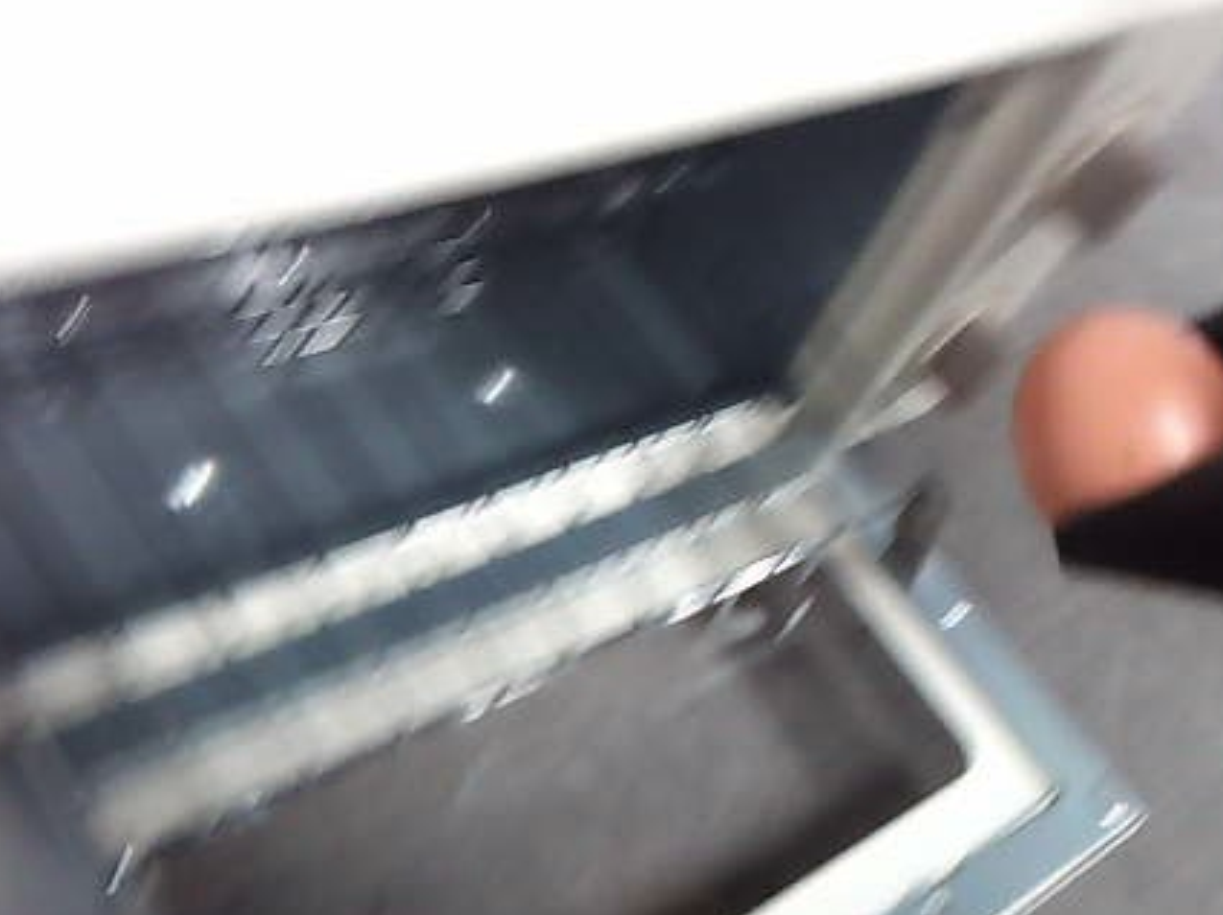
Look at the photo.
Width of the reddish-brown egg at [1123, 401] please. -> around 1.5 in
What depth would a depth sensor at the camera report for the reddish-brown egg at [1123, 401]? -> around 9.1 in
